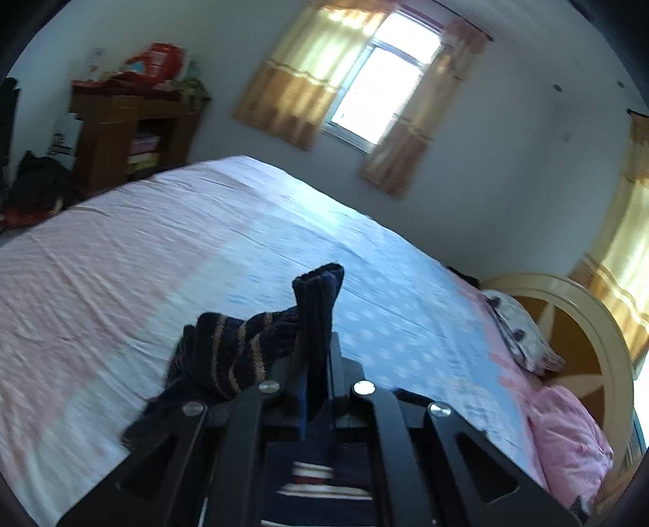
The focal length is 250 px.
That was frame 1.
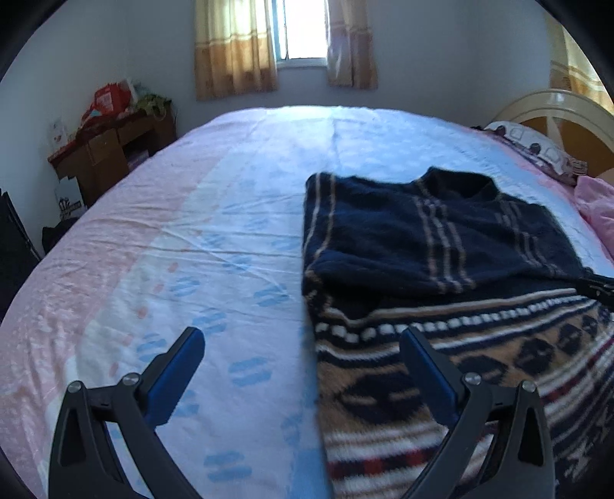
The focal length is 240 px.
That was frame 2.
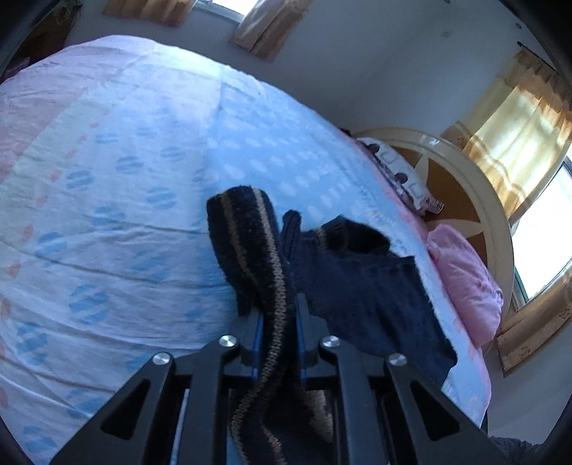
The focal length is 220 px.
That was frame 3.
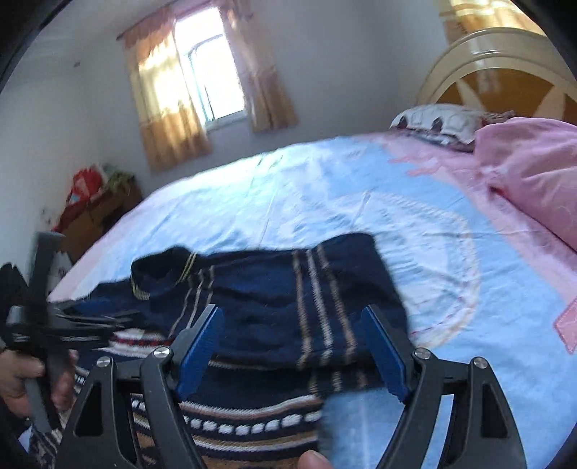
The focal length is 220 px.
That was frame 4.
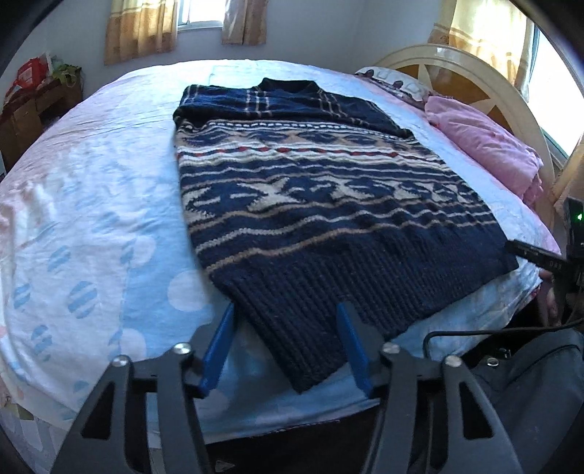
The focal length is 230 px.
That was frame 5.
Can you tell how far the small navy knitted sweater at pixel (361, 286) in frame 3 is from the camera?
23.3 centimetres

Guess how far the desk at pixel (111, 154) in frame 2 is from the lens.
111.2 centimetres

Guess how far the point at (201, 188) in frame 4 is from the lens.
78.8 centimetres

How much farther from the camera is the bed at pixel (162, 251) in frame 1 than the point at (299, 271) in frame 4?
15.7 centimetres

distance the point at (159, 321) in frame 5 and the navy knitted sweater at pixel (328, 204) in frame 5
15.4 centimetres

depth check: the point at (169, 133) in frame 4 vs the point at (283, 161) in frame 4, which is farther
the point at (169, 133) in frame 4

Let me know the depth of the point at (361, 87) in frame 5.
77.3 centimetres

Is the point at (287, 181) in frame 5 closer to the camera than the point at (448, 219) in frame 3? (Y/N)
Y

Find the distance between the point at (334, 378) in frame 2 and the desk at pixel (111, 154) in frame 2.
184.5 centimetres

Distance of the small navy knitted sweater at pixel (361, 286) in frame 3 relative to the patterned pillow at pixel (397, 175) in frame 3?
102.3 centimetres

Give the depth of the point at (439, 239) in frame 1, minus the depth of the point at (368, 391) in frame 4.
189.8 centimetres

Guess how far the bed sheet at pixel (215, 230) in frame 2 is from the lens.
27.1 centimetres

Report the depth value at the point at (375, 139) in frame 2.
52.9 centimetres

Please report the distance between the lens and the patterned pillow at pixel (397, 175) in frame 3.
99.9 centimetres

